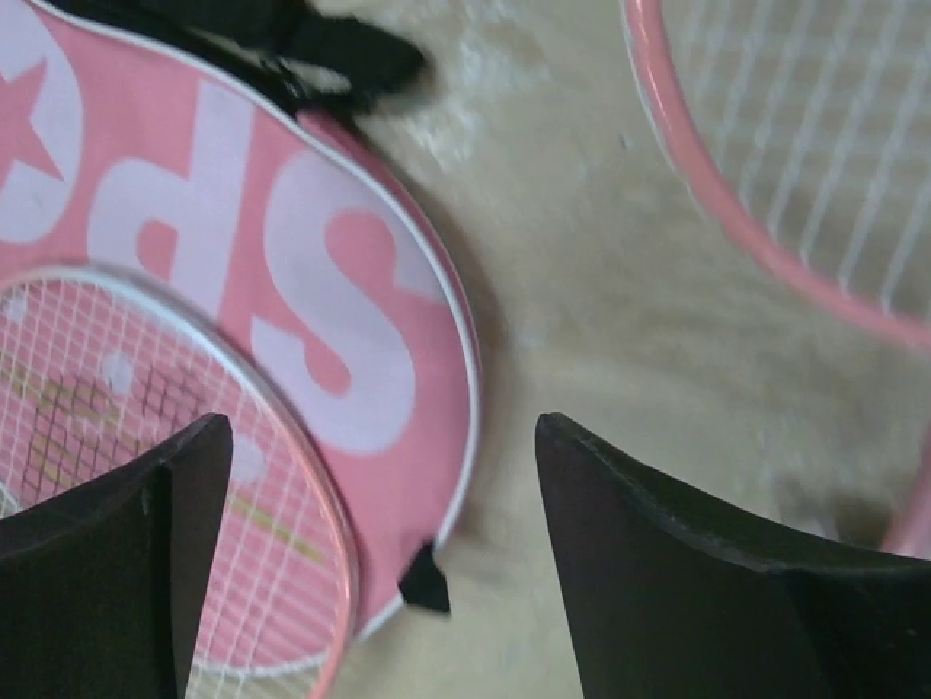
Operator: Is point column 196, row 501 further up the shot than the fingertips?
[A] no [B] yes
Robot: A
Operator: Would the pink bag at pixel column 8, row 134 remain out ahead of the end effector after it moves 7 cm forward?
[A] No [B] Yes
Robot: B
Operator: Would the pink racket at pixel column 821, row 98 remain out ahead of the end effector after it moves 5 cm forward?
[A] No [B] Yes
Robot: B
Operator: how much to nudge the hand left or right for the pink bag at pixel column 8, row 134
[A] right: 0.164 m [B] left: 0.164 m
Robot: B
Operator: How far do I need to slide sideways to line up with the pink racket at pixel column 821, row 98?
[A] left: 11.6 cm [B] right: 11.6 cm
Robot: B
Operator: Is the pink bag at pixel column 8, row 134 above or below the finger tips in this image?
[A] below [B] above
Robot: B
